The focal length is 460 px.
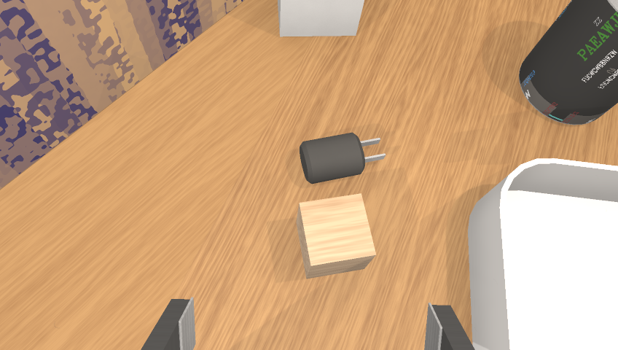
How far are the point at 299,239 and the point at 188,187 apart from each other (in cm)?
8.7

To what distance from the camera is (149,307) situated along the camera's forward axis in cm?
29.1

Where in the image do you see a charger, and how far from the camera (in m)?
(335, 157), 0.313 m

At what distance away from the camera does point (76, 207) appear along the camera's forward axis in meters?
0.313

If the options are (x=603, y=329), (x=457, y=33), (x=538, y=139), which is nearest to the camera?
(x=603, y=329)

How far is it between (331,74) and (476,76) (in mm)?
119

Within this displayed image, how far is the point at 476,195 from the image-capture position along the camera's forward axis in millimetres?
337

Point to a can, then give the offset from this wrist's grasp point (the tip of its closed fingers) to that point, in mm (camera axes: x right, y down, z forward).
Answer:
(575,64), offset (181, -122, 169)

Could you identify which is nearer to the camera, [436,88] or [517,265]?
[517,265]

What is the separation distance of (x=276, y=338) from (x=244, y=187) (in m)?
0.104

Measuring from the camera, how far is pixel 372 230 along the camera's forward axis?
32.0 cm

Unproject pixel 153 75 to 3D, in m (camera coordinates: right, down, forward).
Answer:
(-0.120, -0.077, 0.358)

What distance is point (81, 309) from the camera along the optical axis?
287mm

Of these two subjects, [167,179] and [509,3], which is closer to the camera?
[167,179]

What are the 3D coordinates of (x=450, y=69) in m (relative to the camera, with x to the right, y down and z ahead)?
(0.115, -0.086, 0.380)

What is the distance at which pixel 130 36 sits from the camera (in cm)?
78.0

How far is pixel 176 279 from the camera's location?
11.75 inches

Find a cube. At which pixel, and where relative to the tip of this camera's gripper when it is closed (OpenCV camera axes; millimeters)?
(334,235), offset (15, -11, 129)

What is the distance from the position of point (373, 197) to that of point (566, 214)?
0.457 ft

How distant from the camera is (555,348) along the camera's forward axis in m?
0.295
